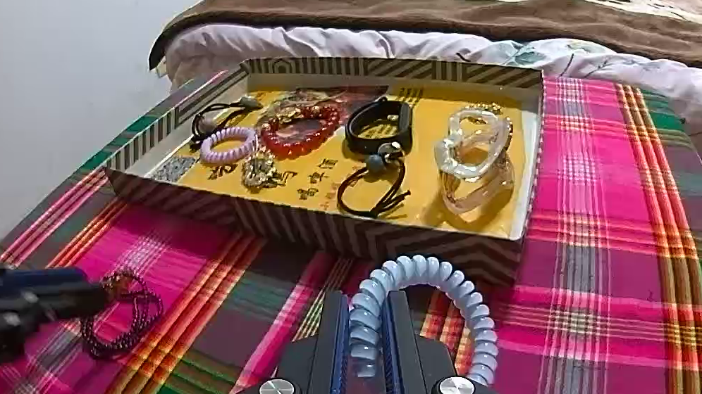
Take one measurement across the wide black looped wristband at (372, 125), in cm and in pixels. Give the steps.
Actual span ≈ 5.4 cm
Endpoints: (344, 126), (411, 124)
Apparent span = √((411 − 344)² + (126 − 124)²) = 67 px
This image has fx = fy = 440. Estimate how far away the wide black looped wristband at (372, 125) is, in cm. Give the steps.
Distance from the camera = focal length × actual span ÷ apparent span = 440 × 5.4 ÷ 67 = 35.5 cm
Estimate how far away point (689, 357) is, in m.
0.160
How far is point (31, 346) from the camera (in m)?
0.212
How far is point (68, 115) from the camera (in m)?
1.233
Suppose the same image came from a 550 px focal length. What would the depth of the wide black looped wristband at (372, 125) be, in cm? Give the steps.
Distance from the camera = focal length × actual span ÷ apparent span = 550 × 5.4 ÷ 67 = 44.3 cm
